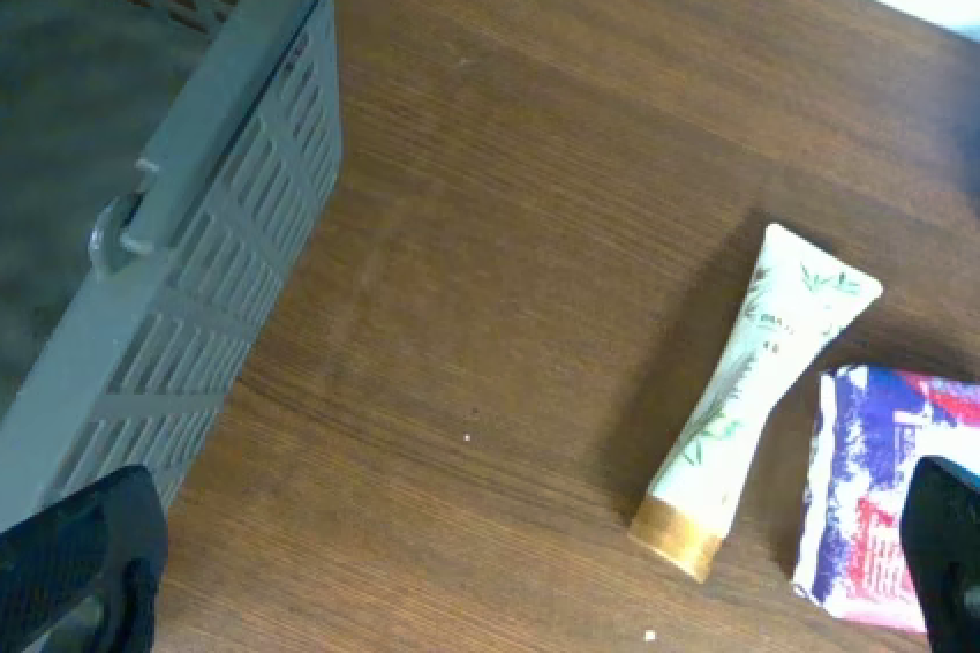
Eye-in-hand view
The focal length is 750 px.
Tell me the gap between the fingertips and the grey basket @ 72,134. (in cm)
43.3
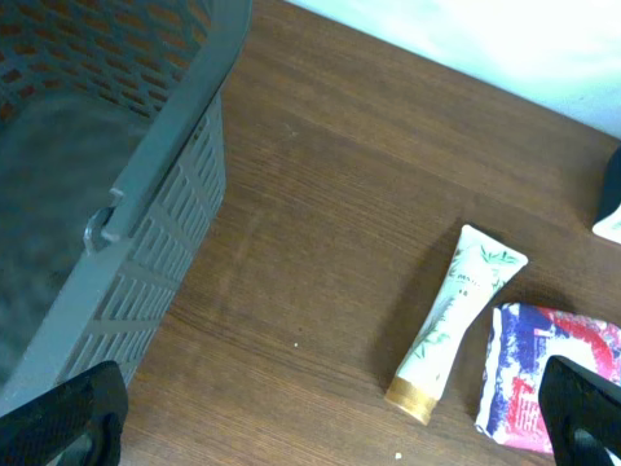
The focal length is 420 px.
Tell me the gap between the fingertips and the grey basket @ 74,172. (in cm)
43.4
